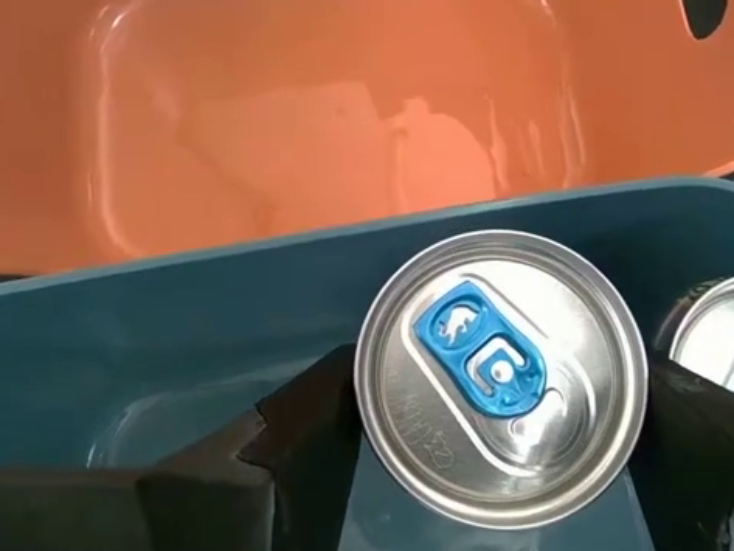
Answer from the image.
- Suppose someone pokes the smooth blue bin at pixel (109, 350) so it slides right in the picture; does it go away from the centre or toward the centre of the frame?
= toward the centre
- Is it false that the smooth blue bin at pixel (109, 350) sits left of the photo's centre?
= no
